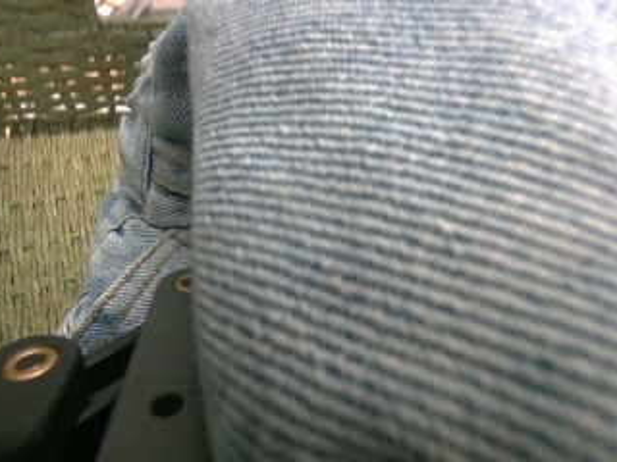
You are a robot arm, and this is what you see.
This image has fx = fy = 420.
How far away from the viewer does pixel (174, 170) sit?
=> 12.3cm.
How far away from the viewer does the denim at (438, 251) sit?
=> 5.2cm.
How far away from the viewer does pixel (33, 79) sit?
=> 22.0cm.
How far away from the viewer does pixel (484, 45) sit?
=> 6.1cm.
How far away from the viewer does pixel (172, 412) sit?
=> 6.4cm.
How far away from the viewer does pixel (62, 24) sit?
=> 20.6cm.
